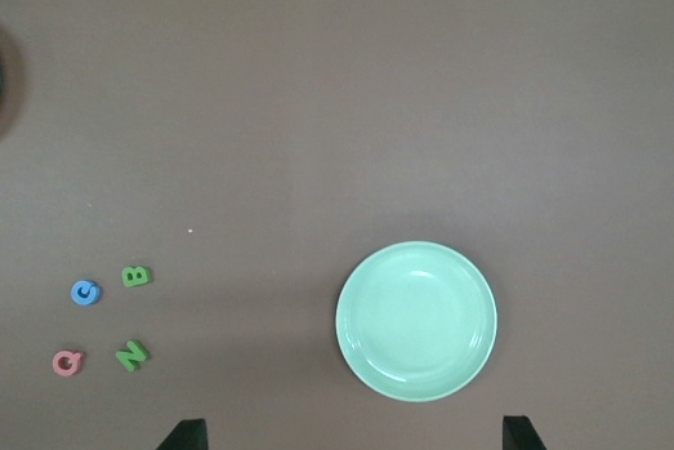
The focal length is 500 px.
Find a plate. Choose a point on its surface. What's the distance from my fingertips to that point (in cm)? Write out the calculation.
Where the fingertips would meet: pixel (355, 426), depth ≈ 16.4 cm
Plate: pixel (415, 307), depth ≈ 63.2 cm
Ahead = object depth - fingertip depth = 63.2 - 16.4 = 46.8 cm
Right of the fingertips ≈ 4.5 cm
Down from the fingertips ≈ 2.0 cm
Distance = √(ahead² + right² + down²) = √(46.8² + 4.5² + 2.0²) = 47.1 cm
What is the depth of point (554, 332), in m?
0.633
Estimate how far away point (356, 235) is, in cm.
63.1
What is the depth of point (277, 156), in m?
0.627
